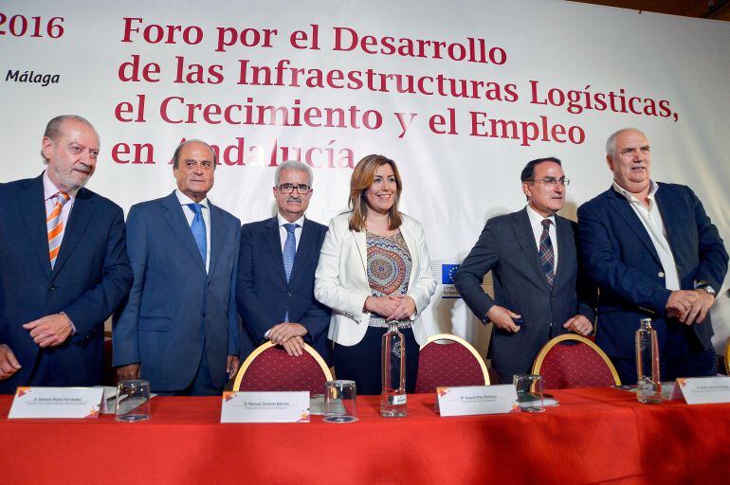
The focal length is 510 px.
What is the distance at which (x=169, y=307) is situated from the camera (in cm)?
233

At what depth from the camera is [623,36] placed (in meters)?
3.77

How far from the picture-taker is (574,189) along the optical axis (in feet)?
11.6

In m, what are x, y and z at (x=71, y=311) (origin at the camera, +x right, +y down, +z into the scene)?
(-1.12, 0.26, 1.97)

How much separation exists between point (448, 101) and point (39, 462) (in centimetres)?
302

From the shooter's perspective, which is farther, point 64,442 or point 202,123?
point 202,123

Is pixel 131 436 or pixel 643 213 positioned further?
pixel 643 213

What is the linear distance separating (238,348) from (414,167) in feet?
5.32

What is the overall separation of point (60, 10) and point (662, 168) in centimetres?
419

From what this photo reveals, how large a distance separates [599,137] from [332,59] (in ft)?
6.37

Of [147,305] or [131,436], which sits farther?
[147,305]

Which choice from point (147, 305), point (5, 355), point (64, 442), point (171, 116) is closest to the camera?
point (64, 442)

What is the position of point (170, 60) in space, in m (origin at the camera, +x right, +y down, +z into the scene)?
(-1.23, -1.15, 3.25)

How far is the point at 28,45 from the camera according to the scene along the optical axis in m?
3.20

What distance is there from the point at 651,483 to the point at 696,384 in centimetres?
35

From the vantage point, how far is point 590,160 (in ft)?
11.8

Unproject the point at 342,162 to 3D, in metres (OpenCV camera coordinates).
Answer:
(-0.14, -0.51, 3.30)

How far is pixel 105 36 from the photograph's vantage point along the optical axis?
3.25 metres

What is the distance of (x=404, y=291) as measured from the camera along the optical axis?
2.26m

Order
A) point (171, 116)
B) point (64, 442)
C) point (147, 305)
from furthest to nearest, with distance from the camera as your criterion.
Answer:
point (171, 116) > point (147, 305) > point (64, 442)

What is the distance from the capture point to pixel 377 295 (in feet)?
7.30

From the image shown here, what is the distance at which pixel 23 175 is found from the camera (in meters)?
3.04

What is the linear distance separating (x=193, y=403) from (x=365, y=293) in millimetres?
908
